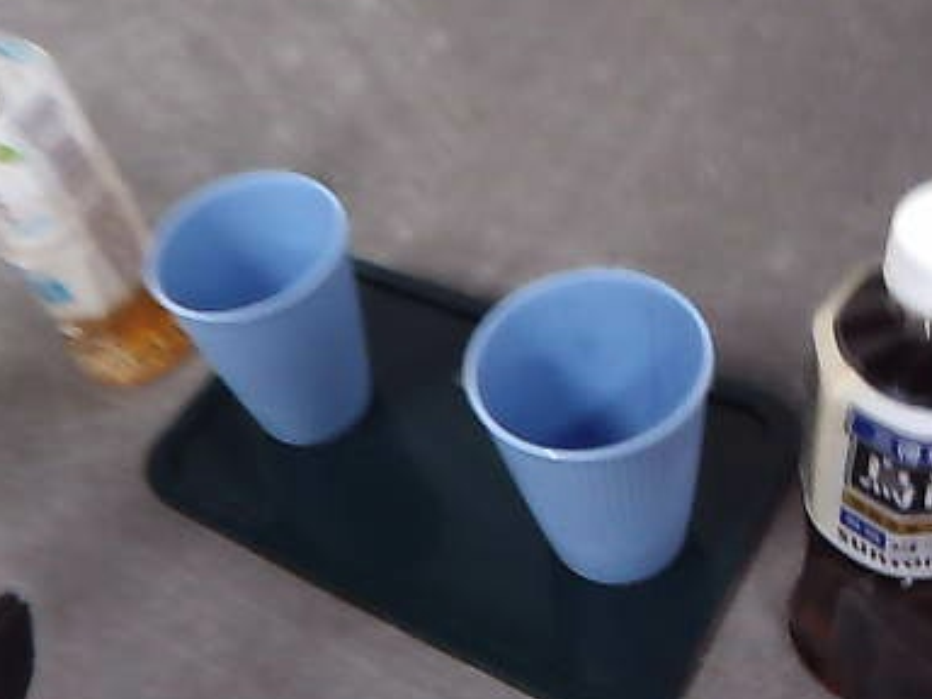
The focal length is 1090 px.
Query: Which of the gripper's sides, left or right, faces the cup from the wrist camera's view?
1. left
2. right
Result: 2
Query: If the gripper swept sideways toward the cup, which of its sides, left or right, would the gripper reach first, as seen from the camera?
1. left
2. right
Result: 1
